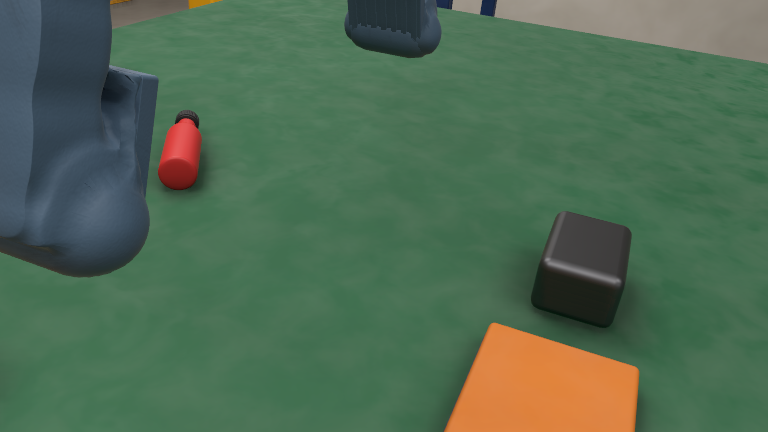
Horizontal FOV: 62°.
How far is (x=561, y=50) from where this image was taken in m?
1.152

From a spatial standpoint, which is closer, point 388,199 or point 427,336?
point 427,336

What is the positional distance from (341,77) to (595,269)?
56.0cm

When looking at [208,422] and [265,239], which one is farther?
[265,239]

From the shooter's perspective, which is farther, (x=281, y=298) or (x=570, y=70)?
(x=570, y=70)

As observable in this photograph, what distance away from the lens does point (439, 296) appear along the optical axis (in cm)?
47.4

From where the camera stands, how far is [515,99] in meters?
0.888

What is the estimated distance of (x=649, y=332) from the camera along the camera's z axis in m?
0.458

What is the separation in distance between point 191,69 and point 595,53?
70.9 cm

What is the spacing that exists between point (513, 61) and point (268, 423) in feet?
2.765

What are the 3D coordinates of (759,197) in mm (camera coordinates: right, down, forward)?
(397, -20, 675)

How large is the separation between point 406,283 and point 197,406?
0.598 feet

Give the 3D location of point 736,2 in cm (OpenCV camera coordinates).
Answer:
(225.9, -136.8, 409.4)

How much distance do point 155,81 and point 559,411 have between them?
29.6 centimetres

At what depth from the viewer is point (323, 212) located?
1.864 ft

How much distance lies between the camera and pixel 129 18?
14.332 ft

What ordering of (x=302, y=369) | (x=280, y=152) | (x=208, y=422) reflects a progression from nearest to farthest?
(x=208, y=422), (x=302, y=369), (x=280, y=152)

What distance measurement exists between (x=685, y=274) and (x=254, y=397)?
366 millimetres

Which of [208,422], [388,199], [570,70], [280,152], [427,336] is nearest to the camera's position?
[208,422]

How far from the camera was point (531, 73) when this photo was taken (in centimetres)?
100.7

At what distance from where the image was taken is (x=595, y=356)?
0.400 metres

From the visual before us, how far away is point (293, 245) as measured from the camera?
51.7 cm

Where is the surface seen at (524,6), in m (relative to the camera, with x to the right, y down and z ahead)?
(1.011, -1.507, 4.596)
